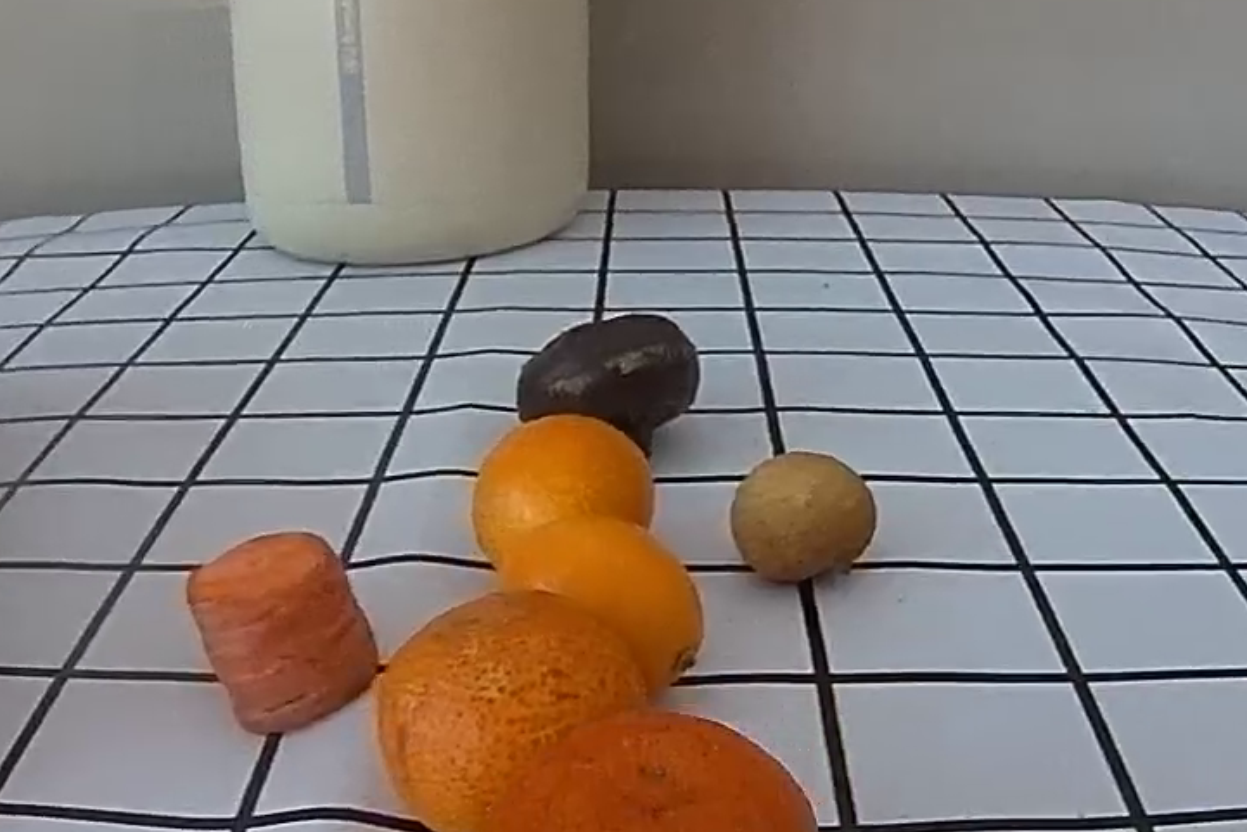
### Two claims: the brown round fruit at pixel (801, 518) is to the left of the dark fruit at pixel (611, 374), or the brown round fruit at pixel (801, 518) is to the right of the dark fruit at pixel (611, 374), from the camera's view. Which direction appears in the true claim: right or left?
Right.

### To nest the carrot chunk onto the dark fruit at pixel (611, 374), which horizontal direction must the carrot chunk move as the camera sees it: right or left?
Right.

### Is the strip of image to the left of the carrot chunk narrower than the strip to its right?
Yes.

